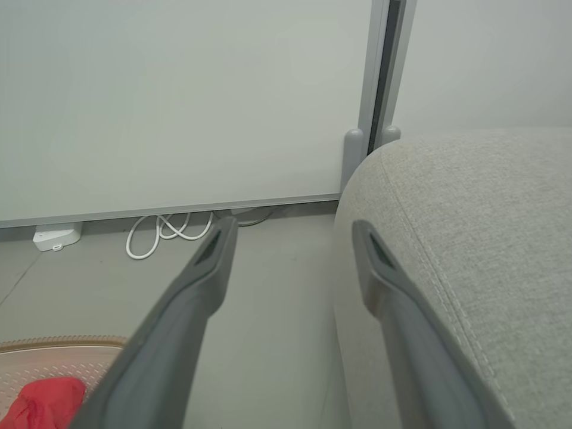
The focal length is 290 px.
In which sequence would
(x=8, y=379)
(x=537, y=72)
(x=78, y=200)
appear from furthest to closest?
(x=78, y=200), (x=537, y=72), (x=8, y=379)

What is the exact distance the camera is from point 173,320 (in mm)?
68

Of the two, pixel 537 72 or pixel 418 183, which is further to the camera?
pixel 537 72

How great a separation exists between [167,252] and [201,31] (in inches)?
17.85

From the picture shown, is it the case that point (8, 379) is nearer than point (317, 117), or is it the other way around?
point (8, 379)

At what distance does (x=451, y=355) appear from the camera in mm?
59

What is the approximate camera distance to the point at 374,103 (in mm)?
559

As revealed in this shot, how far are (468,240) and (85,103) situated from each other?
0.607 meters

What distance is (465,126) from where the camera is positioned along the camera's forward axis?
23.33 inches

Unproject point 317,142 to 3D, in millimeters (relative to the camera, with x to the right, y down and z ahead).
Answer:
(63, -148, 593)

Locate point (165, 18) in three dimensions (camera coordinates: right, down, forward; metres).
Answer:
(-0.184, -0.298, 0.438)

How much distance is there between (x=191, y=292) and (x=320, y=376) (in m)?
0.451

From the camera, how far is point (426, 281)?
19.1 centimetres

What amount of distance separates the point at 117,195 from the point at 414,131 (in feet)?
2.118

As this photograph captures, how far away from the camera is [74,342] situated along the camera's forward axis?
351 millimetres

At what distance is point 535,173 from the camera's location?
0.743ft

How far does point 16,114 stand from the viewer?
506mm

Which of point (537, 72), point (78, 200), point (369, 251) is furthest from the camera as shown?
point (78, 200)

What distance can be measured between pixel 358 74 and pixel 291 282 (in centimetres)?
41.5

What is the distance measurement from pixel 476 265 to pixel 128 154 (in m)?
0.605

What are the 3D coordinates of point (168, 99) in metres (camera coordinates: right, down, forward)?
(-0.208, -0.203, 0.515)

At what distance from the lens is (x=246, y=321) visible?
0.532 meters

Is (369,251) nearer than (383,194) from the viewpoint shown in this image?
Yes
